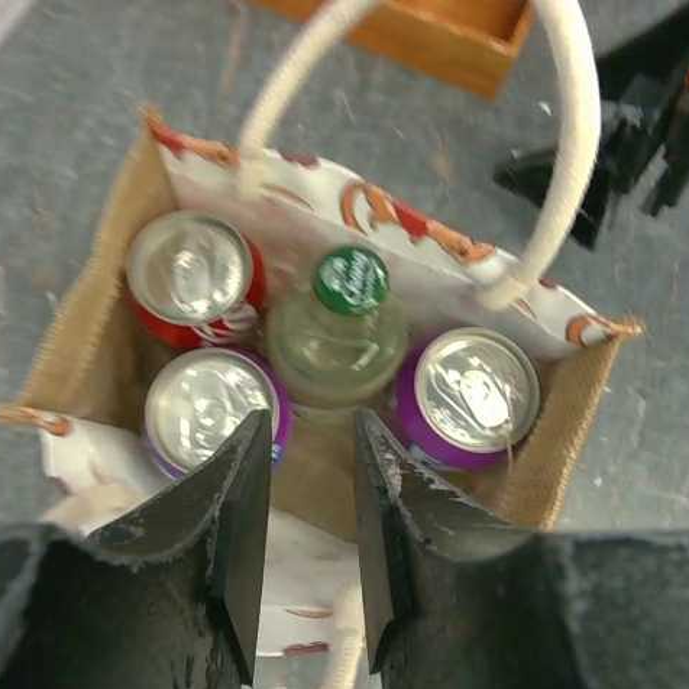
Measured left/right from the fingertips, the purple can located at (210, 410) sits 4.2 centimeters to the left.
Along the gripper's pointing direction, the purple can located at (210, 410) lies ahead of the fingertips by 5.0 centimeters.
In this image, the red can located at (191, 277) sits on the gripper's left.
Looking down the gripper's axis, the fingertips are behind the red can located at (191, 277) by 10.3 centimeters.
